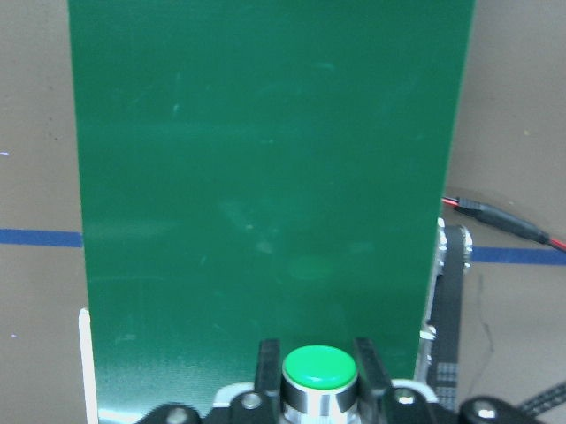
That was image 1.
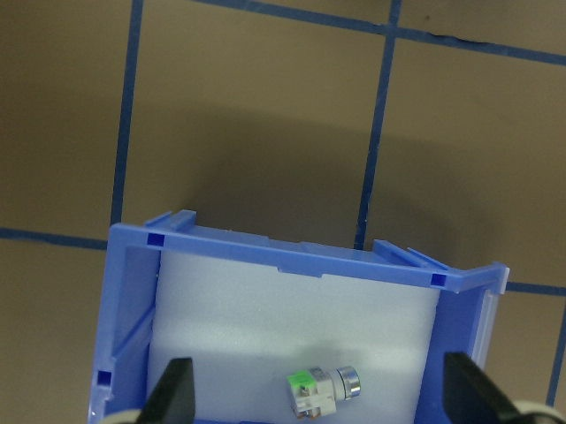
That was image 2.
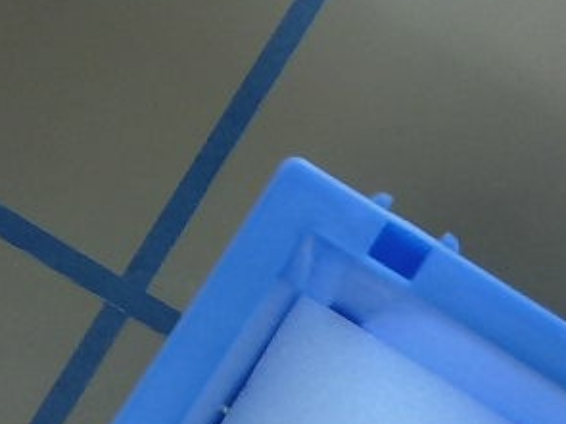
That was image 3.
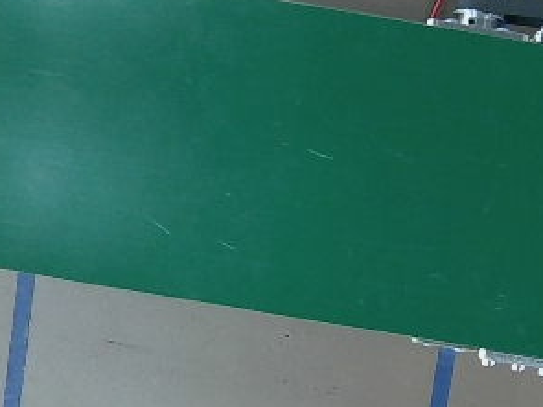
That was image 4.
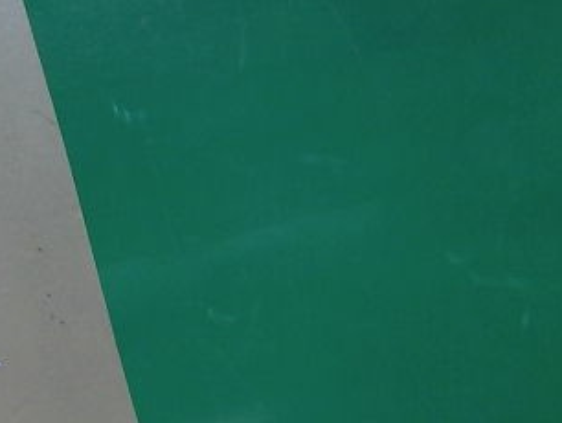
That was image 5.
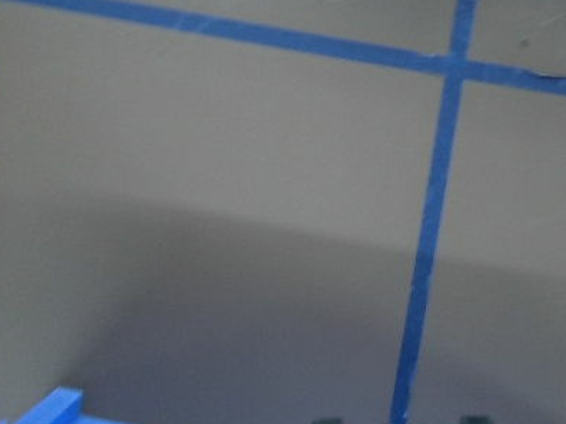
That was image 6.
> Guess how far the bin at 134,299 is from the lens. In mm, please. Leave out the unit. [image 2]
309
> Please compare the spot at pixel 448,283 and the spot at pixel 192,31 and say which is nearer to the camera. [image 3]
spot at pixel 448,283
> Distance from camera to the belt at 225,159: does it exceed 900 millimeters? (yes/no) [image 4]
No.
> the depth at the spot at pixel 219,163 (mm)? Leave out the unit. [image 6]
344
